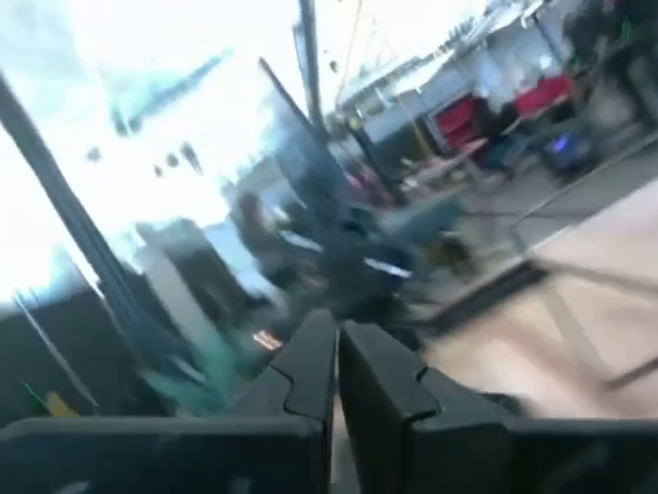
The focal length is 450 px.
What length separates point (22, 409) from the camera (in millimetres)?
2331

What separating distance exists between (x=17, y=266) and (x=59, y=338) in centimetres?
63.2

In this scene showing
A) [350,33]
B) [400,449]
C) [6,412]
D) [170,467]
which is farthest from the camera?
[350,33]

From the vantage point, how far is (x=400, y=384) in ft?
0.225

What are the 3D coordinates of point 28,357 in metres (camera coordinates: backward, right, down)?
(-2.608, -1.895, 0.696)

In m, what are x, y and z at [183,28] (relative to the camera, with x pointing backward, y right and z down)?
(-3.304, -1.124, -1.682)

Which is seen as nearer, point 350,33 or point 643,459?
point 643,459

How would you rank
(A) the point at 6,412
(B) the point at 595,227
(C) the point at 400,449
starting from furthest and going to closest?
(A) the point at 6,412 → (B) the point at 595,227 → (C) the point at 400,449

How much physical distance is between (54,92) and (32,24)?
0.454m

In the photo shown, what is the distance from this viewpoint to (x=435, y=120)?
481.8cm

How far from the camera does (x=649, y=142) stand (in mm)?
4727

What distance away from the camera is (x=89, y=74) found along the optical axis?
124.18 inches

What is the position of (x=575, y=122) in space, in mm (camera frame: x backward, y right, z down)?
(-4929, 2606, -1322)

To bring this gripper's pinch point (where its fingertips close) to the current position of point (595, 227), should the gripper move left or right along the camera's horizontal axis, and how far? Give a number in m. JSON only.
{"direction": "right", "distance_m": 0.217}

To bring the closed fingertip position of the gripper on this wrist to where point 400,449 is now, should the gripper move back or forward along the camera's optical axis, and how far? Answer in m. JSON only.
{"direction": "back", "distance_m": 0.047}

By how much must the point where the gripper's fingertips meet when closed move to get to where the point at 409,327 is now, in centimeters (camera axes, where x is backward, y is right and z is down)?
(-69.7, 14.0, 12.5)

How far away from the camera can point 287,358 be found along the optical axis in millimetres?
77

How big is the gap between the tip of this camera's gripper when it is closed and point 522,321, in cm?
60.8

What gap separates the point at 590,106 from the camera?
4.822 metres

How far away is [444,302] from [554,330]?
283 mm

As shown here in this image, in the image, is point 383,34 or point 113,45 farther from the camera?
point 383,34

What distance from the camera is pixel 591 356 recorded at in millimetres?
487

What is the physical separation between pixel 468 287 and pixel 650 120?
16.363ft

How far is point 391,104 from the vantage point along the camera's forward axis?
4.684 m

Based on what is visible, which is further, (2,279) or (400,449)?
(2,279)

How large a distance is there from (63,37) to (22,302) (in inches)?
74.82

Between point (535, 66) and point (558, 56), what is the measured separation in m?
0.230
